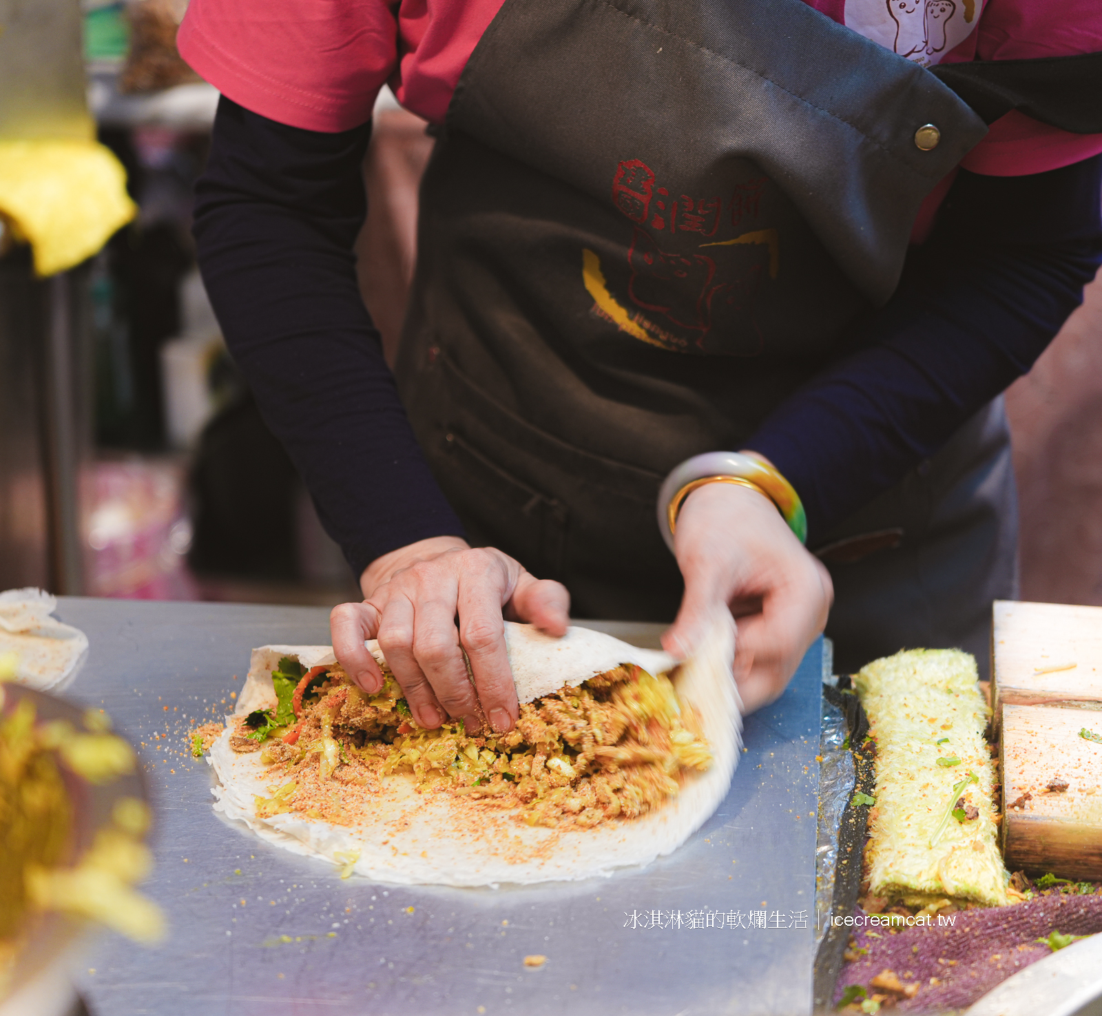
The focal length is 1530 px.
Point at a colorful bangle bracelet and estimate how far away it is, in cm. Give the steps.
Position in the image: (729, 474)
Endpoints: (662, 485), (799, 496)
Size in pixels = sqrt((799 - 662)^2 + (496 - 485)^2) = 137 px
Actual size ≈ 6.8 cm
Depth = focal length * actual size / size in pixels = 1530 * 6.8 / 137 = 75.9 cm
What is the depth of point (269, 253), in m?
0.768
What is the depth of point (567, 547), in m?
0.870
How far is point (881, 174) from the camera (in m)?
0.714
